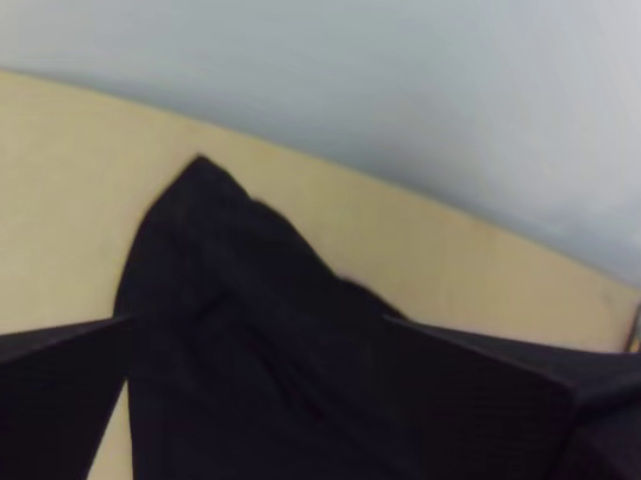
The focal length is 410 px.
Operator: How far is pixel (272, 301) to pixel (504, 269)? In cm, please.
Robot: Just about 28.7 centimetres.
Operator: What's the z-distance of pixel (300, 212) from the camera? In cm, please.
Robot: It's 36.0 centimetres away.
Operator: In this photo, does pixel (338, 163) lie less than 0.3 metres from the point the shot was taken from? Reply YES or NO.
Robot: NO
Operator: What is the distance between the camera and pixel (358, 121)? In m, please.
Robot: I'd estimate 0.377 metres.
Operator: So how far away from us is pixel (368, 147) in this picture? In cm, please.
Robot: That's 41.1 centimetres.
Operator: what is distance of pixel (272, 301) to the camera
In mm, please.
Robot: Somewhere near 309 millimetres.
